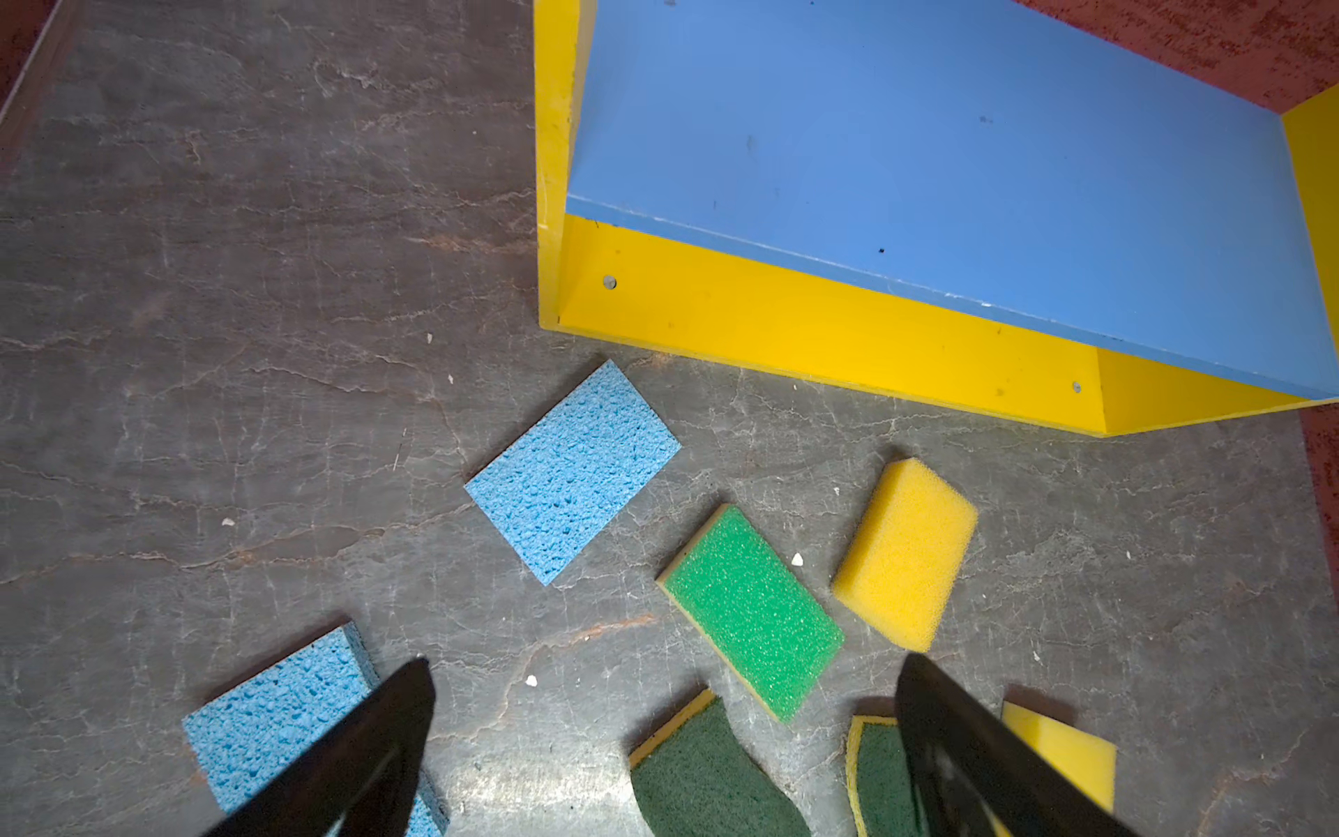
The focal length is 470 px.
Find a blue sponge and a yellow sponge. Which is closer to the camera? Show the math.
Blue sponge: pixel (551, 492), depth ~ 29.4 cm
Yellow sponge: pixel (904, 556), depth ~ 33.2 cm
Compare the depths: 29.4 < 33.2
Closer to the camera: blue sponge
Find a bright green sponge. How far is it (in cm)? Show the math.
Location: (727, 579)
Edges: (691, 539), (815, 681)
Apparent size = sqrt((815 - 691)**2 + (681 - 539)**2) = 189 px
True size ~ 11.8 cm
Distance from the camera = focal length * true size / apparent size = 470 * 11.8 / 189 = 29.3 cm
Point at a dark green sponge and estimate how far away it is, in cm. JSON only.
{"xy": [704, 792], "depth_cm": 27.3}
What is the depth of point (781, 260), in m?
0.219
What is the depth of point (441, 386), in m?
0.303
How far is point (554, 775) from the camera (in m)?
0.276
